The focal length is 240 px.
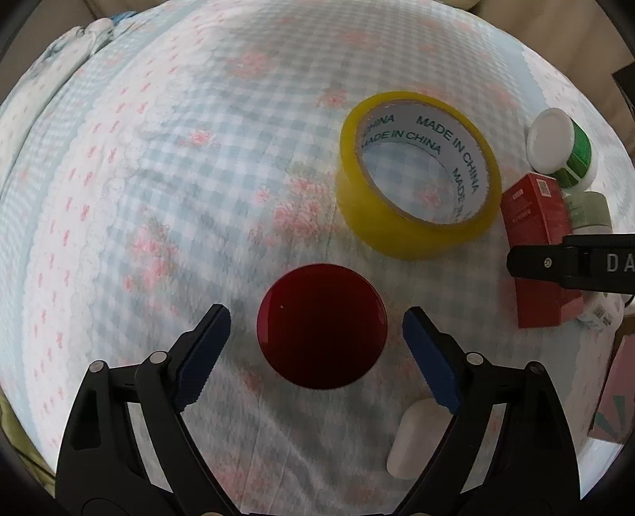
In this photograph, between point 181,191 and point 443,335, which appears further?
point 181,191

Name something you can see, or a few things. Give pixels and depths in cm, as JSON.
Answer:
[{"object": "small white case", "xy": [417, 441], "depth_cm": 9.5}, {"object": "red-lidded jar", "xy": [322, 326], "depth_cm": 9.1}, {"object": "checked quilt", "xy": [199, 179], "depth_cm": 13.6}, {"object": "yellow tape roll", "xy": [417, 175], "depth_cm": 13.7}]

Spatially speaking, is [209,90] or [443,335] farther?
[209,90]

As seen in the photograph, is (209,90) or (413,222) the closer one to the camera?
(413,222)

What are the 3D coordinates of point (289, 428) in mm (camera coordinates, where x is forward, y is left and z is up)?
(99, 14, -94)

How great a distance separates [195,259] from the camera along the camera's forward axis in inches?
4.83

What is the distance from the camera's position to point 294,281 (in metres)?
0.095

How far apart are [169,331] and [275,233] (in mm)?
83

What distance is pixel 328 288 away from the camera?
9.5 cm

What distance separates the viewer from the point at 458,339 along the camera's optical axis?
0.363 ft

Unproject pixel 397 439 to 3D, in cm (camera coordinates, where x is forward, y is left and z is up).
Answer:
(9.6, -4.4, -10.6)

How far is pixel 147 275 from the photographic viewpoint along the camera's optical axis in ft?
0.394

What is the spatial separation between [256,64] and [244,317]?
204 mm

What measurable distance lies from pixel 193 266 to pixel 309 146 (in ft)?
0.322

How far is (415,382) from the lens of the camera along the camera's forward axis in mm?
106

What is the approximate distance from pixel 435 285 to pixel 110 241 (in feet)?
0.695

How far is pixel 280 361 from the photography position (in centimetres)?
8.5

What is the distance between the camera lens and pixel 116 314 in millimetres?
113
